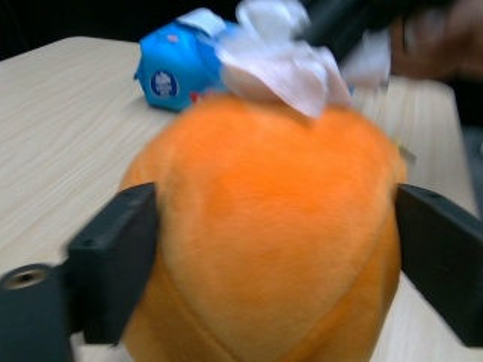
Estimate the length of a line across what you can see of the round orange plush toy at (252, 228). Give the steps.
True size ≈ 6.1 cm
Edges: (160, 228), (396, 228)
Size in pixels = 396 − 160 = 236 px
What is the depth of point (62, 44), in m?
0.527
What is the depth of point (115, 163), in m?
0.279
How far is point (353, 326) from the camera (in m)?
0.075
